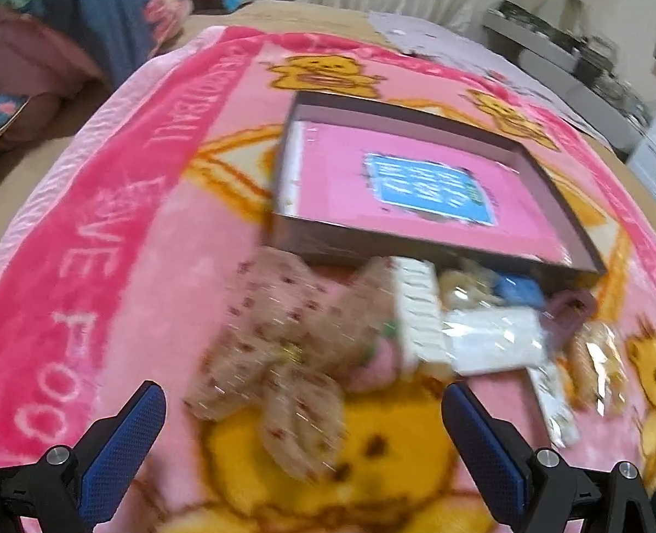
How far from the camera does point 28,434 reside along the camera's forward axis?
0.372 ft

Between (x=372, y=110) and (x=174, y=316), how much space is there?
31.3 centimetres

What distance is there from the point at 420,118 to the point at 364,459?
14.38 inches

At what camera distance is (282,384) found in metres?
0.133

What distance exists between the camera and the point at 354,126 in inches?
14.70

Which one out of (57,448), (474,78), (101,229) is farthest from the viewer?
(474,78)

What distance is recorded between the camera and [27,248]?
0.188 meters

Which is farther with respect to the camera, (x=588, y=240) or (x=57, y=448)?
(x=588, y=240)

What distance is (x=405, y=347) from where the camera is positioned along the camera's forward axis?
160mm

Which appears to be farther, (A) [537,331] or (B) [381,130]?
(B) [381,130]

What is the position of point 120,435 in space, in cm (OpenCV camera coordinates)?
(-5.5, 4.5, 6.9)

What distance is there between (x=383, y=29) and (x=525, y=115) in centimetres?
63.7

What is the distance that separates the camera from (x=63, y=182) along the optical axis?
0.247 metres

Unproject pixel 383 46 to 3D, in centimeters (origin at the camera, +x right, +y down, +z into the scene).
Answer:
(16.0, -59.7, 76.9)

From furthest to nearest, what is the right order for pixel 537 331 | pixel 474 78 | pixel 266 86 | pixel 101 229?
pixel 474 78
pixel 266 86
pixel 101 229
pixel 537 331

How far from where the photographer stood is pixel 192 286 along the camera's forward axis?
0.653 feet

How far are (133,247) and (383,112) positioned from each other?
0.304 m

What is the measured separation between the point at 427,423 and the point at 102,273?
225 millimetres

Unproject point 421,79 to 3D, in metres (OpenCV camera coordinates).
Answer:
(0.189, -0.370, 0.578)

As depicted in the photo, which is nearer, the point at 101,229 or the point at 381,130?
the point at 101,229

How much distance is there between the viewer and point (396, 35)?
0.876 meters

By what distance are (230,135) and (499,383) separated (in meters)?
0.331

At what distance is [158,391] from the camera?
96 mm
